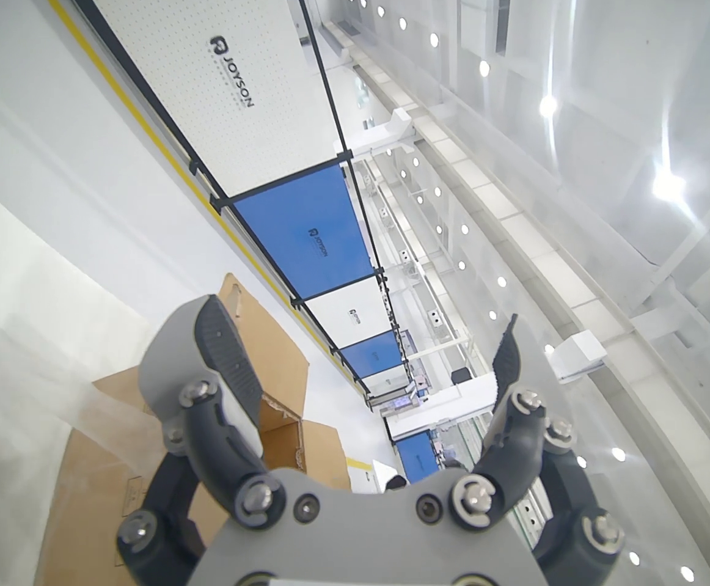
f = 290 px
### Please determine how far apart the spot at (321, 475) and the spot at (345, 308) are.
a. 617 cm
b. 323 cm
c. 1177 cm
b. 323 cm

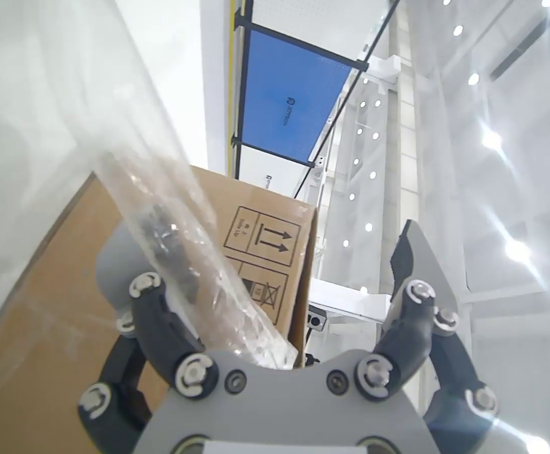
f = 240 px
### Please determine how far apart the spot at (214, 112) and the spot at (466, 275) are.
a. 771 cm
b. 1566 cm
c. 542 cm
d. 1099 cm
c. 542 cm

